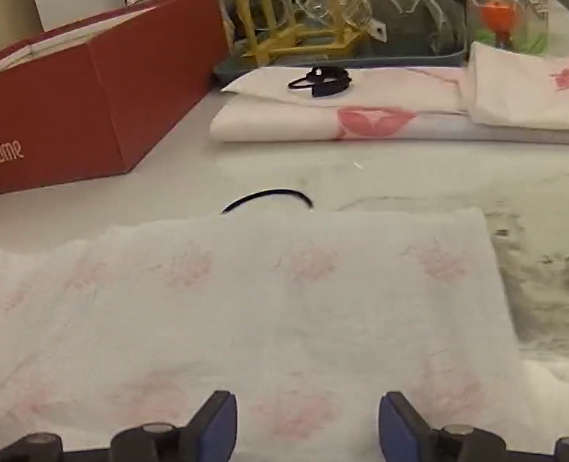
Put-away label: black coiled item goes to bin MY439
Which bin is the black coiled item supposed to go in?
Bin MY439
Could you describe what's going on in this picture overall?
A gripper's two dark fingers reach in from the bottom over a pale, marbled surface, where a thin white sheet with faint pink prints lies partly over a dark loop. Behind it are a red box, some folded white material with pink designs, and a small dark coiled item. At the back, a tray holds a yellow rack and some clear items.
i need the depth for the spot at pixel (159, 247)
276 mm
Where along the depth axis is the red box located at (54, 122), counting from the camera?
373 mm
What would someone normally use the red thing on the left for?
Storing or carrying things
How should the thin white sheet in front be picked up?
Pinch it gently by an edge and lift slowly so it doesn't tear.
